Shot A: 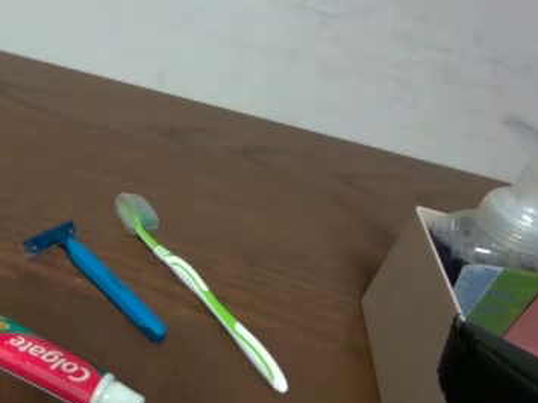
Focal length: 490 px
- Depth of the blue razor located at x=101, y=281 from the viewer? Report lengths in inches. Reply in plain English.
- I'd estimate 12.2 inches.
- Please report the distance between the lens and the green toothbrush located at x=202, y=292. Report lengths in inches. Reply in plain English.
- Somewhere near 13.2 inches.
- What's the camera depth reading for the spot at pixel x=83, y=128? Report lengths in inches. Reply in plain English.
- About 18.9 inches from the camera.
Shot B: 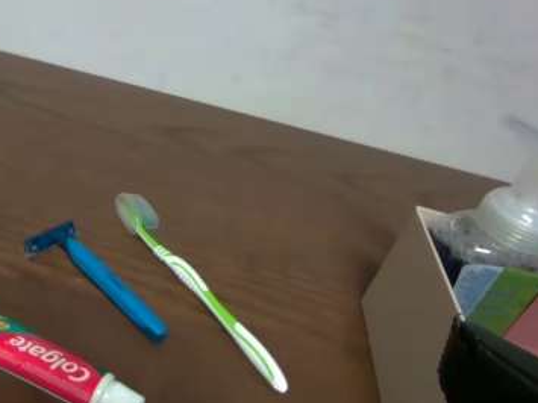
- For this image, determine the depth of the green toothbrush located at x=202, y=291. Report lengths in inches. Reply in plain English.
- 13.2 inches from the camera.
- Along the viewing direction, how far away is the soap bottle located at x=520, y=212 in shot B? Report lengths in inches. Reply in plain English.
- It's about 12.0 inches away.
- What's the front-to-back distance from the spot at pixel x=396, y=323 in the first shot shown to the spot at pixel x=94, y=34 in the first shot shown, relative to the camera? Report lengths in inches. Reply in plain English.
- The spot at pixel x=94, y=34 in the first shot shown is 9.1 inches farther back.
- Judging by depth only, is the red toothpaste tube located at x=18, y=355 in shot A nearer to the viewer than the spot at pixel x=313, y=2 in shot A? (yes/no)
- yes
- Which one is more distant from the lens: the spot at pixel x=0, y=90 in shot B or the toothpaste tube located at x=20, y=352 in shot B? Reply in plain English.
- The spot at pixel x=0, y=90 in shot B is deeper.
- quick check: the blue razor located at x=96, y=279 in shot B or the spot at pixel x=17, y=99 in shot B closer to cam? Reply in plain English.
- The blue razor located at x=96, y=279 in shot B is closest.
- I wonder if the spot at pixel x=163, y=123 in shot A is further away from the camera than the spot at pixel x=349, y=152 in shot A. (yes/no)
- no
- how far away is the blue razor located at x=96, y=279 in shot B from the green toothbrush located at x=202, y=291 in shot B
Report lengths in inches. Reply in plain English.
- I'd say 2.8 inches.
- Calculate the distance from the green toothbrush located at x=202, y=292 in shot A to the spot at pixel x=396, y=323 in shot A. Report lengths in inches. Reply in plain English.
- Approximately 5.0 inches.
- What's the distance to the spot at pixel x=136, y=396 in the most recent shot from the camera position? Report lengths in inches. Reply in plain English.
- The spot at pixel x=136, y=396 in the most recent shot sits about 9.7 inches away.
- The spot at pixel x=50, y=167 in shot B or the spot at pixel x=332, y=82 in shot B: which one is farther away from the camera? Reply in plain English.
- I'd go with the spot at pixel x=332, y=82 in shot B.
